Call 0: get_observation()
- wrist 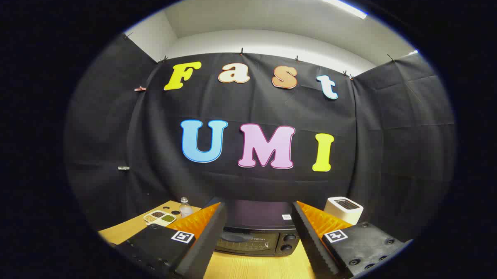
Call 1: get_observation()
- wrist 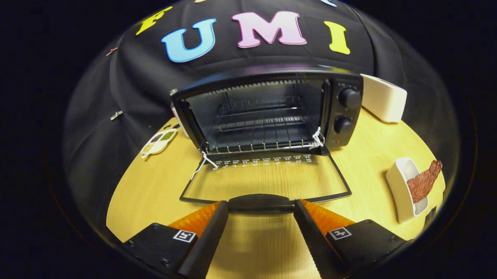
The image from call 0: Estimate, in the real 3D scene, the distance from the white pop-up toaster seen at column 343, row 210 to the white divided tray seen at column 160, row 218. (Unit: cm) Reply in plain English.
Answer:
Around 87.7 cm.
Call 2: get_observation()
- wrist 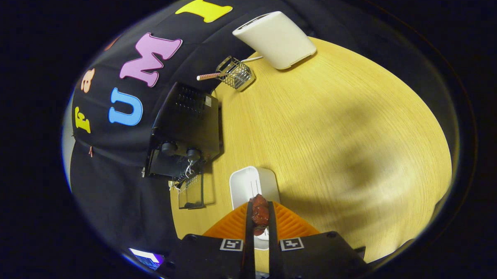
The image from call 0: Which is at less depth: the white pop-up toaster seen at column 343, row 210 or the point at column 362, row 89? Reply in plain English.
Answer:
The white pop-up toaster seen at column 343, row 210 is the nearer one.
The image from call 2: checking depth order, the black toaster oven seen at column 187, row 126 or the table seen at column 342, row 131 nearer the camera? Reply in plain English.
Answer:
The table is the nearer one.
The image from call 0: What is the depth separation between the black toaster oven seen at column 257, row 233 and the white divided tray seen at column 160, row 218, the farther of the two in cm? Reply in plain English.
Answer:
19.1 cm more distance.
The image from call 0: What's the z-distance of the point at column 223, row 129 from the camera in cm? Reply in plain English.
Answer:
It's about 87.6 cm away.
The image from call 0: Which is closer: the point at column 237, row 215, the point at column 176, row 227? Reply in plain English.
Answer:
The point at column 176, row 227 sits closer.
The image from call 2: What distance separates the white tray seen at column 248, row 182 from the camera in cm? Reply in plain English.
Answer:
The depth is 24.0 cm.
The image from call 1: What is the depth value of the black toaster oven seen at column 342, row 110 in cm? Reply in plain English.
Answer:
Approximately 18.6 cm.
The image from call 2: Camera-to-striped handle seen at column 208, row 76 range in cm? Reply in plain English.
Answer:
That's 33.8 cm.
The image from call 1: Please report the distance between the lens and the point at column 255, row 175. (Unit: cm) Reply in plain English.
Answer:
Maybe 24.6 cm.
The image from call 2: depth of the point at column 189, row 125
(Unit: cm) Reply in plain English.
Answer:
Its depth is about 31.8 cm.
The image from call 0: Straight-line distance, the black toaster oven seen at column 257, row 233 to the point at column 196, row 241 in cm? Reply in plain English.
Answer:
Roughly 31.2 cm in a straight line.
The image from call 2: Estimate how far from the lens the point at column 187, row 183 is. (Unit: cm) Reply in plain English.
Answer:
It's about 50.4 cm away.
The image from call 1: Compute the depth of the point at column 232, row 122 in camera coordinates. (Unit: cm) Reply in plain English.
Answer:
Around 35.1 cm.
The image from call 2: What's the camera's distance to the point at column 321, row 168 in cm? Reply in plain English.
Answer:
16.3 cm or so.
